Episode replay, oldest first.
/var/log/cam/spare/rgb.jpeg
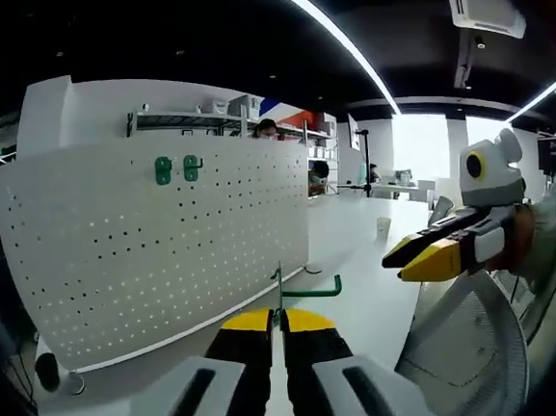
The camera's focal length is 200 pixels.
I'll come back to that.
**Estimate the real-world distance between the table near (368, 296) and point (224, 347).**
47.1 centimeters.

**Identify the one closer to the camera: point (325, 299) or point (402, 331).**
Point (402, 331).

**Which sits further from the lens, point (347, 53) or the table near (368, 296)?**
Point (347, 53).

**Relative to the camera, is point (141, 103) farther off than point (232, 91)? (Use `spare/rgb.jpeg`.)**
No.

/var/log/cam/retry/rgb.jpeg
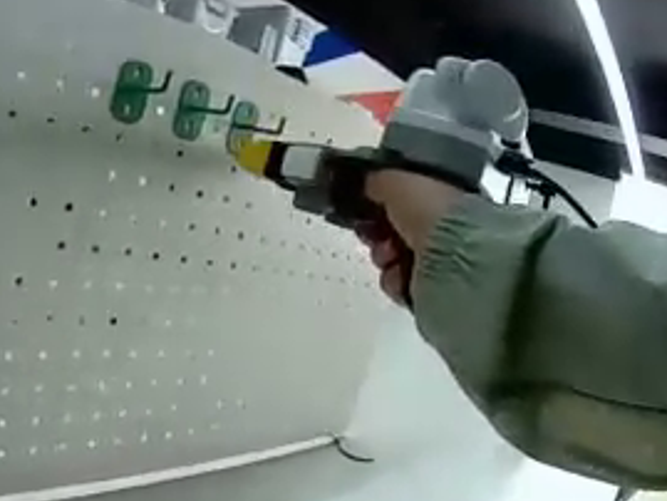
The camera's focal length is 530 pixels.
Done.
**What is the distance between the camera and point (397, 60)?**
452.9 centimeters.

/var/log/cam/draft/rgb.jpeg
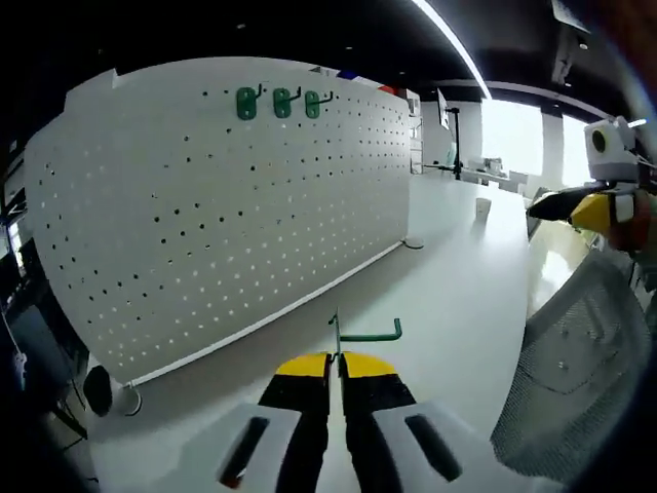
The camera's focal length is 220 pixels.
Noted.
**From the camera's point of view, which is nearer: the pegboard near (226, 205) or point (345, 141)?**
The pegboard near (226, 205).

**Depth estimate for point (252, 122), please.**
21.6 centimeters.

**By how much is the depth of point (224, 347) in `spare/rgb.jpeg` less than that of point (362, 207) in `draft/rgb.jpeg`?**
34.3 centimeters.

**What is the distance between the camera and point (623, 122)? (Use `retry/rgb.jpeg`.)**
378.2 centimeters.

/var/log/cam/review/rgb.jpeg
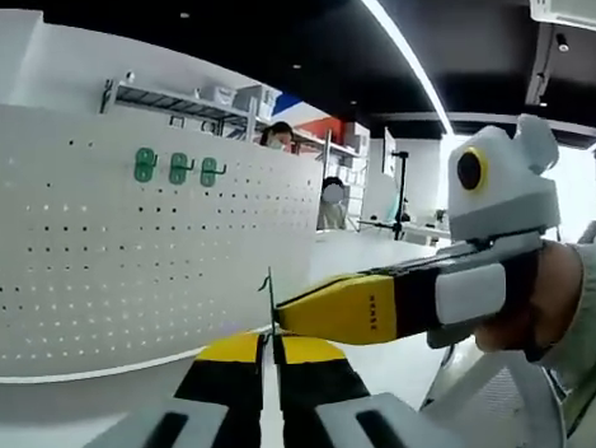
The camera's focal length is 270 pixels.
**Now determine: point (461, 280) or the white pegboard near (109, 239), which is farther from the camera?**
The white pegboard near (109, 239).

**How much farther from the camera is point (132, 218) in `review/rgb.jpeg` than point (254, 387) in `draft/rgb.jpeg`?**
7.9 centimeters.

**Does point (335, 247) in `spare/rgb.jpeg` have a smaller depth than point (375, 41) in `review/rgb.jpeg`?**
Yes.

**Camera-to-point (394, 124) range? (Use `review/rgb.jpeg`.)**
525.3 centimeters.

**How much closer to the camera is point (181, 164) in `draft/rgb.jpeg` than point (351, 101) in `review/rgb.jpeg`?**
420.2 centimeters.

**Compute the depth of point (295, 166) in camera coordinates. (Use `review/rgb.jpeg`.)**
52.6 centimeters.

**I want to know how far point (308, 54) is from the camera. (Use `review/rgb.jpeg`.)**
285.6 centimeters.

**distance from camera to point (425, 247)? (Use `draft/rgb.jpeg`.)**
53.2 centimeters.

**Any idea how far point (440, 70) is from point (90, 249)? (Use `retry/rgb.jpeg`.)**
24.9 centimeters.

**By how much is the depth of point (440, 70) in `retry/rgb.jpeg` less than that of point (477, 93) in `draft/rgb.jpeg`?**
292.9 centimeters.

